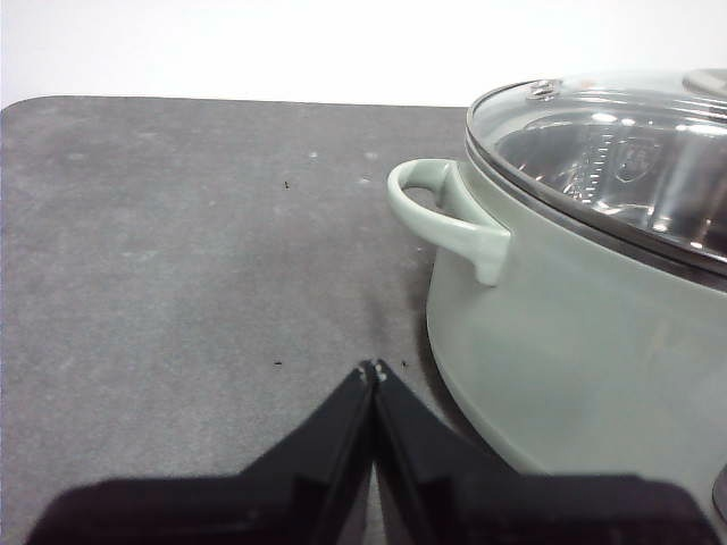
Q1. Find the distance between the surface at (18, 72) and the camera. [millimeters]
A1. Approx. 675 millimeters.

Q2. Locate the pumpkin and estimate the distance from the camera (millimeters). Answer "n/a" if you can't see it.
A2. n/a

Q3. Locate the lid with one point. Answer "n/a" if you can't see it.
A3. (613, 149)

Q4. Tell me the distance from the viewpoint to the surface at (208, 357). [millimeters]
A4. Approx. 304 millimeters.

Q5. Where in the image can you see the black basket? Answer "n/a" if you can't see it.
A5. n/a

